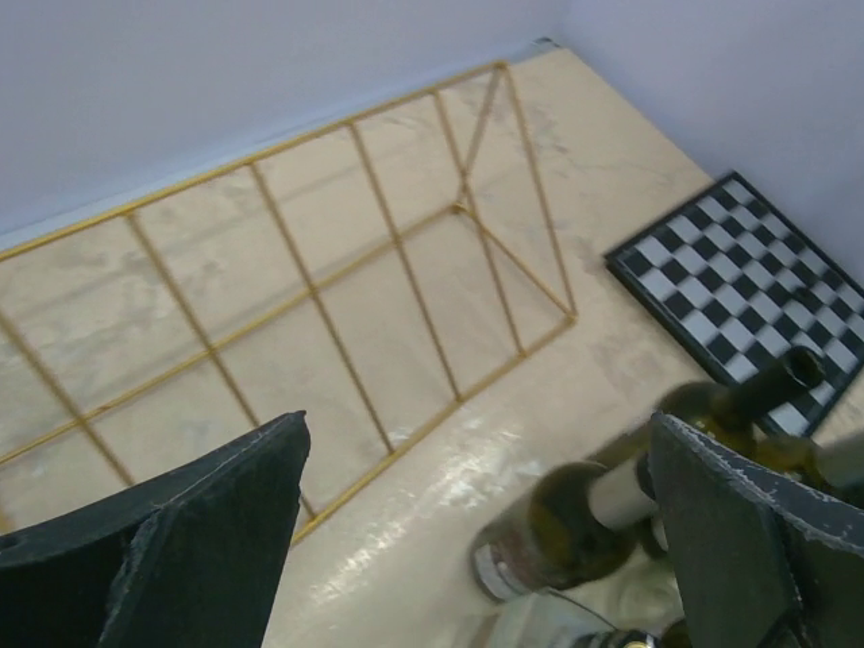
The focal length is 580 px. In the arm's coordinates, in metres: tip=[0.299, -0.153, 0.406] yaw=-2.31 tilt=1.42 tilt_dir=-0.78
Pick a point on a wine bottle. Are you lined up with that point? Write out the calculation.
Wine bottle: pixel (556, 543)
Where the gripper would land, going straight down: (373, 611)
Offset right in the picture ≈ 0.091 m
Offset up in the picture ≈ 0.018 m
Picture right, in the arm's axes = (cos(yaw), sin(yaw)) = (cos(-2.31), sin(-2.31)) = (-0.674, -0.739)
Picture up, in the arm's axes = (-sin(yaw), cos(yaw)) = (0.739, -0.674)
Move = offset right × picture right + offset up × picture up = 0.091 × (-0.674, -0.739) + 0.018 × (0.739, -0.674) = (-0.048, -0.079) m
Target = tip + move = (0.299, -0.153) + (-0.048, -0.079) = (0.251, -0.232) m
Distance to move = √((-0.048)² + (-0.079)²) = 0.092 m
Lined up (within 0.02 m)? 0.092 ≥ 0.02, so no
